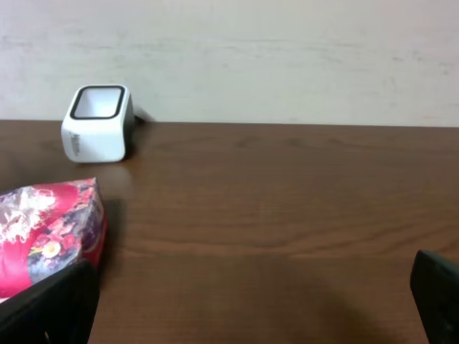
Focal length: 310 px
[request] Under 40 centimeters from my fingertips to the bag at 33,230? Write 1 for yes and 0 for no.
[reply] 1
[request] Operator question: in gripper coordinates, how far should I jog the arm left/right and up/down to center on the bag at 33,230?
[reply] 17.7 centimeters left and 7.8 centimeters down
